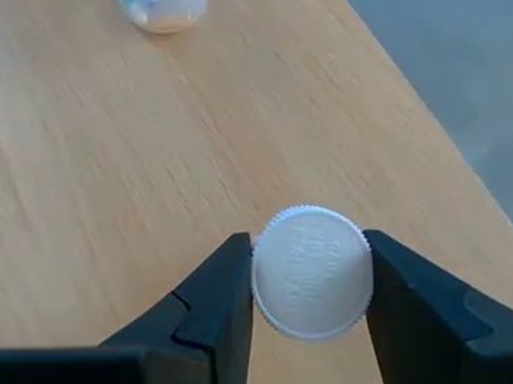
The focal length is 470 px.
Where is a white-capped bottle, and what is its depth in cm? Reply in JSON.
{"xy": [313, 273], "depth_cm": 9.4}
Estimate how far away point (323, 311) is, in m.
0.09
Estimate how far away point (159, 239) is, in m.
0.16
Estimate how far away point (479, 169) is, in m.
1.31
